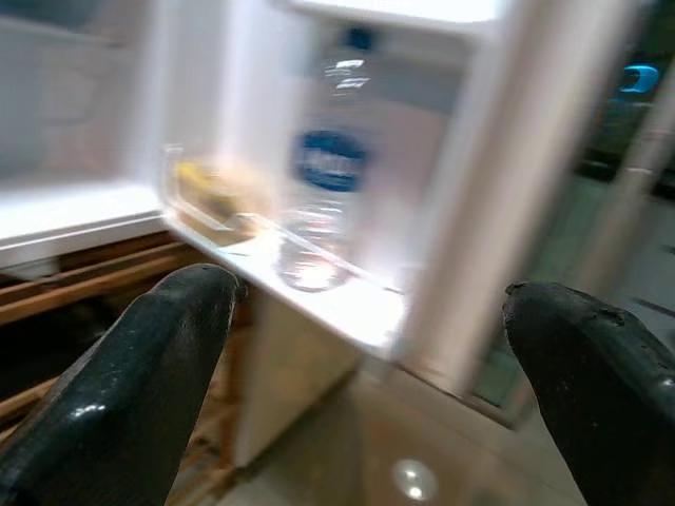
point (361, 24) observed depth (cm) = 29.5
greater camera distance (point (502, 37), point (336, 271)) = point (336, 271)
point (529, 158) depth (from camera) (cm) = 26.3
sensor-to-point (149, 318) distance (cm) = 6.7
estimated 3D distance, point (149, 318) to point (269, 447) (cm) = 92.6
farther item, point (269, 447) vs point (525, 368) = point (269, 447)
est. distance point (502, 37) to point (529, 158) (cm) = 7.2
